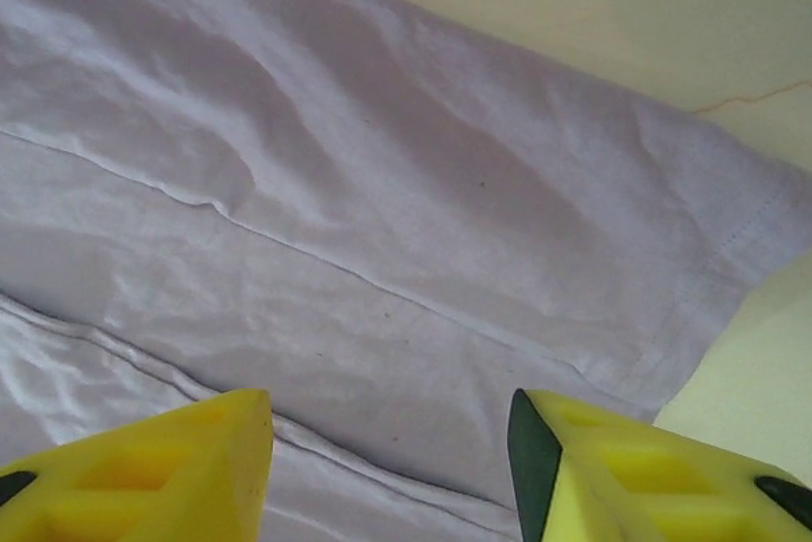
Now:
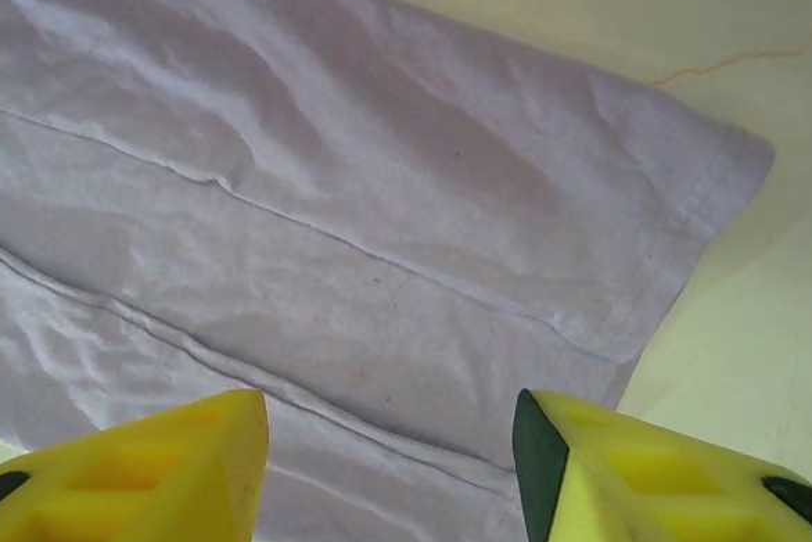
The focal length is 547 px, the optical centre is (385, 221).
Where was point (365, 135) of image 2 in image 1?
[380, 160]
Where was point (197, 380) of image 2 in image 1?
hidden
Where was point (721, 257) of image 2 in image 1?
[762, 302]
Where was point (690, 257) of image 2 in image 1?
[730, 303]
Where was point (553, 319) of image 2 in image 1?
[578, 362]
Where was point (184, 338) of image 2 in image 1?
[174, 373]
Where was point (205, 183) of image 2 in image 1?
[199, 207]
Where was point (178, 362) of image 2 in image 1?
[166, 398]
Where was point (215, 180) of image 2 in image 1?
[210, 204]
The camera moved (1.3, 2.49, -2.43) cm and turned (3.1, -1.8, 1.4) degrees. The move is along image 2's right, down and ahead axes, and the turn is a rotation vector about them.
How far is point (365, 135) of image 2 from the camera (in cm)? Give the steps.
Same point in image 1: (380, 160)
Lens distortion: small
With the camera's turn undone = (380, 160) rotated by (-3.1, 1.8, -1.4) degrees = (396, 190)
Disparity in y = 190 - 135 = 55 px
Pixels from centre = 190 - 221 = -31 px
Depth = (focal length * move down - pixels from centre * move ahead) / disparity = (547 * 2.49 - (-31) * (-2.43)) / 55 = (1362.03 - 75.33) / 55 = 1286.7 / 55 = 23.4 cm
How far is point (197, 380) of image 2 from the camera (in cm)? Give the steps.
Same point in image 1: hidden, so can't triangulate
Depth by eye ≈ 26.1 cm
